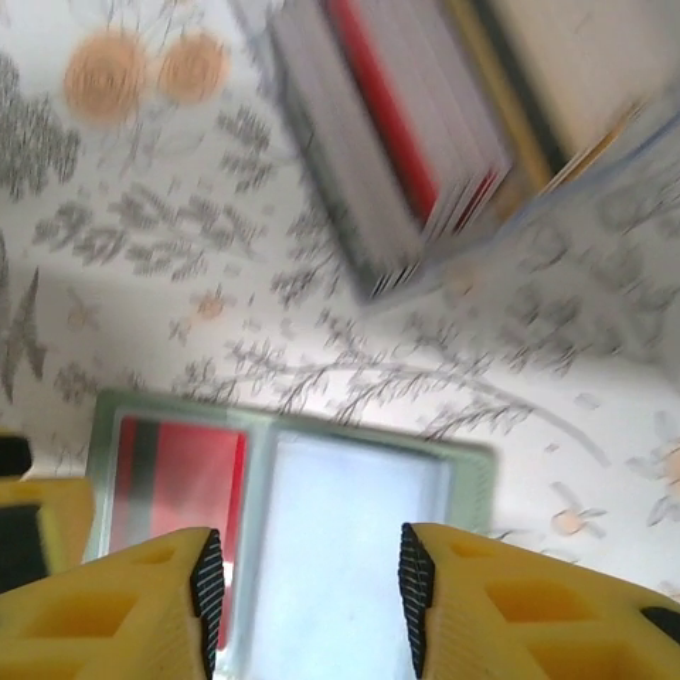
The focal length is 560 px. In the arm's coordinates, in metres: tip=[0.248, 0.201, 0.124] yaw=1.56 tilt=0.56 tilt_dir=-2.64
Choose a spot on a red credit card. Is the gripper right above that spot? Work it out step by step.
Red credit card: at (179, 478)
Where the gripper would land: (398, 449)
Gap right in the picture ~ -0.085 m
Gap up in the picture ~ -0.013 m
Picture right, in the arm's axes = (cos(yaw), sin(yaw)) = (cos(1.56), sin(1.56)) = (0.011, 1.000)
Picture up, in the arm's axes = (-sin(yaw), cos(yaw)) = (-1.000, 0.011)
Move = gap right * picture right + gap up * picture up = -0.085 * (0.011, 1.000) + (-0.013) * (-1.000, 0.011) = (0.012, -0.085) m
New position = tip + move = (0.248, 0.201) + (0.012, -0.085) = (0.260, 0.116) m
Distance to move = sqrt(0.012**2 + (-0.085)**2) = 0.086 m
Lined up (within 0.02 m)? 0.086 >= 0.02, so no
